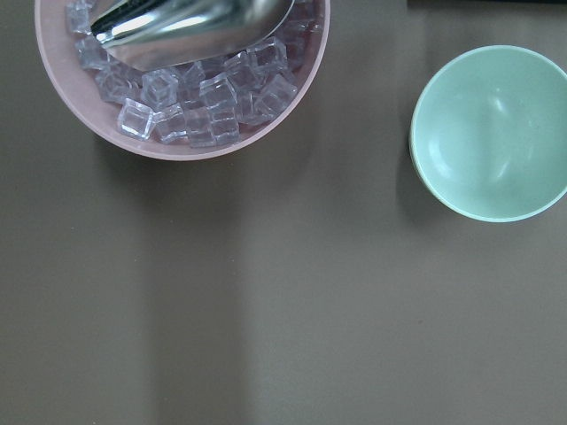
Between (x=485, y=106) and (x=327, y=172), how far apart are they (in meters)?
0.146

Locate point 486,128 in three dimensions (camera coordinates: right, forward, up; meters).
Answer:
(0.175, 0.354, 0.071)

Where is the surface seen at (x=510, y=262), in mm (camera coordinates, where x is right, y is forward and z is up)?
(202, 366, -46)

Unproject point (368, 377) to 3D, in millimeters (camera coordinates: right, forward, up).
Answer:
(76, 371, -151)

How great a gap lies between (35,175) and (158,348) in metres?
0.193

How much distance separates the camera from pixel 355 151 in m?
0.367

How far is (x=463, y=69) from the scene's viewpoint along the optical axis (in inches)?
12.66

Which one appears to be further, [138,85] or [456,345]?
[456,345]

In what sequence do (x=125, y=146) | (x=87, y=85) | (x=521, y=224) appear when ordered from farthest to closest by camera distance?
1. (x=521, y=224)
2. (x=87, y=85)
3. (x=125, y=146)

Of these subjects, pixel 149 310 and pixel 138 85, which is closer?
pixel 138 85

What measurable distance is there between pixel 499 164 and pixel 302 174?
0.170 m

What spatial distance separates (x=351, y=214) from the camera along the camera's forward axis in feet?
1.208

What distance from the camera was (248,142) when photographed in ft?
0.909

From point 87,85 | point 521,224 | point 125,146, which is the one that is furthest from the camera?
point 521,224

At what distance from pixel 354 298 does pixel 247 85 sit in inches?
8.10

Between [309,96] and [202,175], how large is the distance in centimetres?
12.0

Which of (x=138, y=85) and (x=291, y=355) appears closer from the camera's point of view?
(x=138, y=85)

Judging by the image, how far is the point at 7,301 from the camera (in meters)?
0.376

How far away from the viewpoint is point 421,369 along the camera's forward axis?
0.370 metres

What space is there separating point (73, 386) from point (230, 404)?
14.6 centimetres

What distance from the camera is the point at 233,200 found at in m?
0.370

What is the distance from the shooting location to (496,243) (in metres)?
0.366

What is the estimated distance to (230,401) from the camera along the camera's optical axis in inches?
14.72
